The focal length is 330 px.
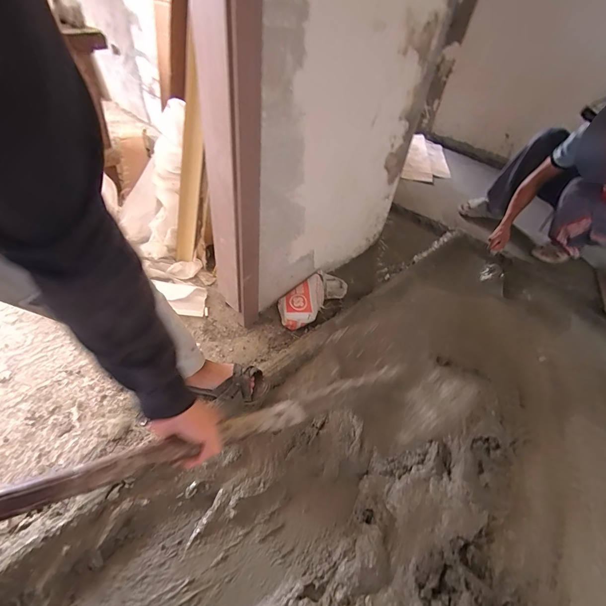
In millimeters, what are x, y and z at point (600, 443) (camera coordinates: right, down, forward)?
(799, 379, 890)

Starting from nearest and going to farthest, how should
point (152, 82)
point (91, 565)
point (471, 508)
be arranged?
1. point (91, 565)
2. point (471, 508)
3. point (152, 82)

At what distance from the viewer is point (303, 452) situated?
80.2cm

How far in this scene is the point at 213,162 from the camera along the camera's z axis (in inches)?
30.80

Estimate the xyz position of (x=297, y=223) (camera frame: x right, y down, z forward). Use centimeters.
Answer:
(-1.7, -24.3, 100.7)

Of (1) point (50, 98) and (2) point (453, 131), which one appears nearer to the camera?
(1) point (50, 98)

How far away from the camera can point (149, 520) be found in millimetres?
670

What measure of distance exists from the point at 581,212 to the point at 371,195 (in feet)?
2.62

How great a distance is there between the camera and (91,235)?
11.53 inches

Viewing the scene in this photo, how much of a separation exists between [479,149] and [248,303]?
2170 mm

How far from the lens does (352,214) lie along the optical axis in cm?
119.3

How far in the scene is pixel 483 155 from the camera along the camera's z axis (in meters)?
2.30

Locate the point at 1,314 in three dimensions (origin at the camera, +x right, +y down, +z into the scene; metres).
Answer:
(-0.916, 0.036, 1.006)

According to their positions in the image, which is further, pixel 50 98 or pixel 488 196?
pixel 488 196

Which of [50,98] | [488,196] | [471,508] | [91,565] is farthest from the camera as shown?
[488,196]

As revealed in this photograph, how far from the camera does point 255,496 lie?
727 millimetres

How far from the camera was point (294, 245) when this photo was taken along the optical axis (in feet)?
3.48

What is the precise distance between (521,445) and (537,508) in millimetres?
143

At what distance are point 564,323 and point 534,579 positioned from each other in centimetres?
88.3

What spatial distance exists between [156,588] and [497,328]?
1181 millimetres

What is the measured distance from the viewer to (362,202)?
119.0 cm

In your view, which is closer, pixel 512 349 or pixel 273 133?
pixel 273 133

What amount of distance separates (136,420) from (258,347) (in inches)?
14.96
